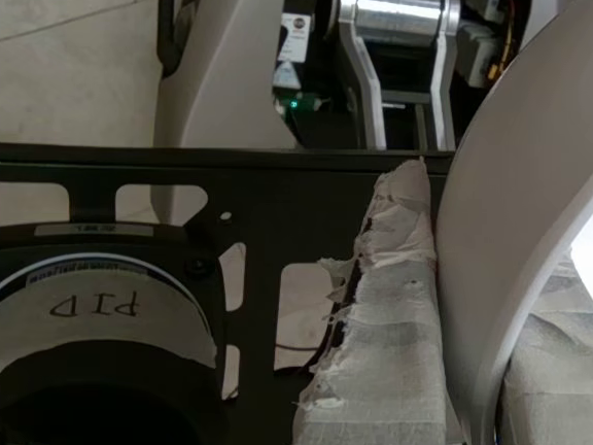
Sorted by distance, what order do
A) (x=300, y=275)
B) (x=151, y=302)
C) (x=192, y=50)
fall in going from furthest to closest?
(x=192, y=50) → (x=300, y=275) → (x=151, y=302)

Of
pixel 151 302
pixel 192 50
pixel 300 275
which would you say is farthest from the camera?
pixel 192 50

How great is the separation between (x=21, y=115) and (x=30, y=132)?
2.9cm

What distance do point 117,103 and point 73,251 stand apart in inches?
34.00

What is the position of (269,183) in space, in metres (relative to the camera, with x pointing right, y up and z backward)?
(-0.010, 0.016, -0.275)

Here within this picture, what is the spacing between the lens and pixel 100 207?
0.871 feet

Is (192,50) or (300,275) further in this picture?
(192,50)

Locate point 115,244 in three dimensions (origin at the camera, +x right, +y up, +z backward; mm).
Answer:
(-64, -8, -253)

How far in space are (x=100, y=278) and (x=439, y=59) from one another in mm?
722

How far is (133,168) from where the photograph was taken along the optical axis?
263 millimetres

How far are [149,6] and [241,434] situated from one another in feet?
2.674

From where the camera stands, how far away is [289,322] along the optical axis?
30.0cm

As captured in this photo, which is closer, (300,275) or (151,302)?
(151,302)

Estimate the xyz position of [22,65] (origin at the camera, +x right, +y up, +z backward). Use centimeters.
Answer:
(-38.5, 22.4, -101.8)

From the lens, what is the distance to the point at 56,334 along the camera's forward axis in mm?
203

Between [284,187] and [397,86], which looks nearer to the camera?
[284,187]

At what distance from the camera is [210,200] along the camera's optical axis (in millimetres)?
272

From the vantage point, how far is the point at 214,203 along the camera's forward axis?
273 mm

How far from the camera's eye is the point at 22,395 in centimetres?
18.4

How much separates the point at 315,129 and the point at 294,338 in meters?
0.663

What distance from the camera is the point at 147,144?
1.114 metres

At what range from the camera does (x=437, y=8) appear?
2.813 feet

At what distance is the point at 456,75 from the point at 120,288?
0.821 metres
